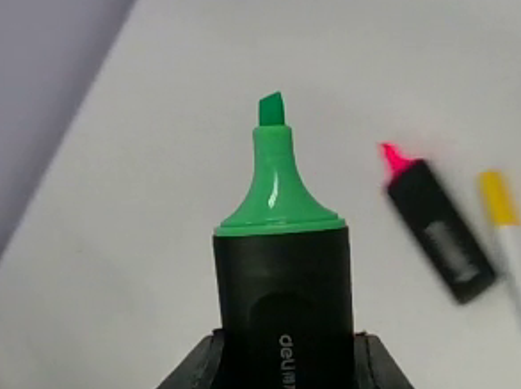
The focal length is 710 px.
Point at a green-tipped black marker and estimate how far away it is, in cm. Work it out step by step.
Location: (283, 244)
Edge pixels: (226, 341), (350, 331)
Span in pixels = sqrt((350 - 226)^2 + (341 - 331)^2) = 124 px
True span ≈ 2.4 cm
Depth = focal length * true span / span in pixels = 710 * 2.4 / 124 = 13.7 cm
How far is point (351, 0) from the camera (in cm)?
42.5
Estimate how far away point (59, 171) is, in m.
0.58
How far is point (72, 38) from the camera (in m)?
0.58
